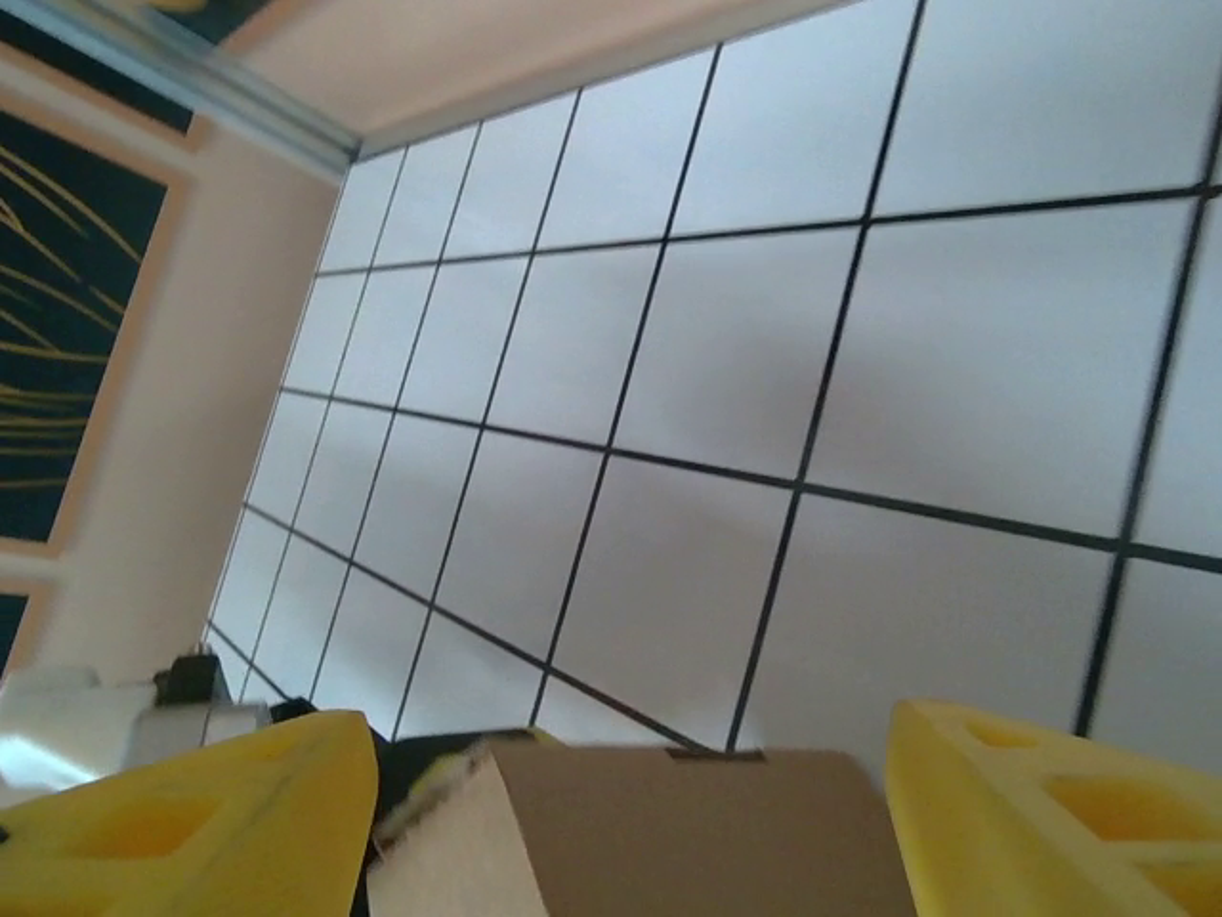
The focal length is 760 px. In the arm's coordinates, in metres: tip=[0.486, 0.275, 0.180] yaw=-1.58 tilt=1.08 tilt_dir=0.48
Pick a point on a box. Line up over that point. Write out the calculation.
Box: at (548, 830)
Going straight down, the gripper lands at: (1019, 770)
Error right in the picture ≈ -0.043 m
Error up in the picture ≈ -0.010 m
Picture right, in the arm's axes = (cos(yaw), sin(yaw)) = (cos(-1.58), sin(-1.58)) = (-0.009, -1.000)
Picture up, in the arm's axes = (-sin(yaw), cos(yaw)) = (1.000, -0.009)
Move = error right · picture right + error up · picture up = -0.043 · (-0.009, -1.000) + (-0.010) · (1.000, -0.009) = (-0.010, 0.043) m
Target = tip + move = (0.486, 0.275) + (-0.010, 0.043) = (0.476, 0.318) m
Length of the move = √((-0.010)² + 0.043²) = 0.044 m
Lined up already (within 0.02 m)? 0.044 ≥ 0.02, so no
